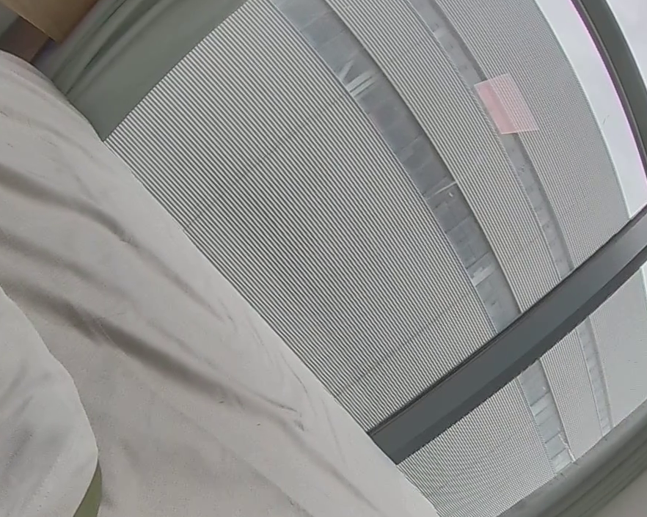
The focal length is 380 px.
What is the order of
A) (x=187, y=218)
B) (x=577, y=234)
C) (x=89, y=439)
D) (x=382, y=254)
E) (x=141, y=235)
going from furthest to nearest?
(x=577, y=234) > (x=382, y=254) > (x=187, y=218) > (x=141, y=235) > (x=89, y=439)

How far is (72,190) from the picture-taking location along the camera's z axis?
453 millimetres

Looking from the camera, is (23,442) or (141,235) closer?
(23,442)

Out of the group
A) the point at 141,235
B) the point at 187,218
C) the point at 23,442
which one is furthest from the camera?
the point at 187,218

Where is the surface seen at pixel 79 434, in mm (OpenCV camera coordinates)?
(-128, 86, 158)

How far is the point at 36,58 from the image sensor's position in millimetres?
780

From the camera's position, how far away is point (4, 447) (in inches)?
4.34

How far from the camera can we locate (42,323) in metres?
0.225

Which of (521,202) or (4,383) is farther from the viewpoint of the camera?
(521,202)

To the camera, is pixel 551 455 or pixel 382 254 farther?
pixel 551 455

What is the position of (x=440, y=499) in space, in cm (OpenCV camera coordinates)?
(51.7, 94.8, 133.0)

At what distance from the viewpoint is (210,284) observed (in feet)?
2.477

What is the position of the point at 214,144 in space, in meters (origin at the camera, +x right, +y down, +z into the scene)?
(-0.283, -0.316, 1.023)

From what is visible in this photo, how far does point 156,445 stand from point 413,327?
1128mm

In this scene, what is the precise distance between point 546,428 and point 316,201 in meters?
1.295

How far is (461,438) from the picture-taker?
50.99 inches

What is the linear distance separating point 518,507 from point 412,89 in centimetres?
169.5

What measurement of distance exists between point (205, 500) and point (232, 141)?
0.957m

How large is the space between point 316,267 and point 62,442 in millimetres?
1014

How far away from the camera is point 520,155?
125.1 cm

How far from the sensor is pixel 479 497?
1367mm

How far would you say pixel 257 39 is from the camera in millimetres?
1013

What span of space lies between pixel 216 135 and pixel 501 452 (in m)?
1.525
